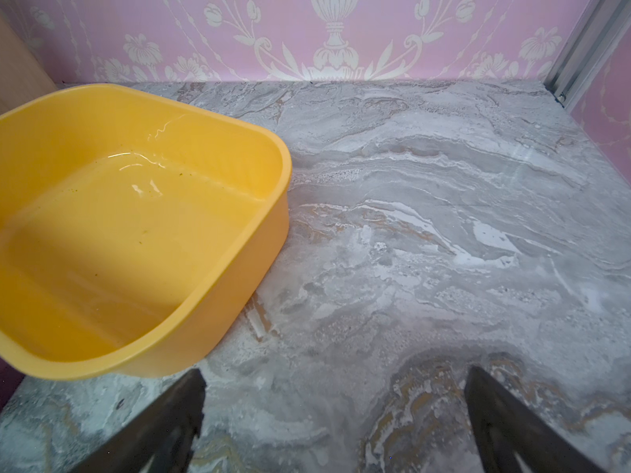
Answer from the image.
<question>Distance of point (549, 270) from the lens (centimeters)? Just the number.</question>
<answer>18.5</answer>
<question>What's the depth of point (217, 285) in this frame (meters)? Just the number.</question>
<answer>0.132</answer>
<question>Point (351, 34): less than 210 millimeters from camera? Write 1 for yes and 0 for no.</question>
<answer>0</answer>
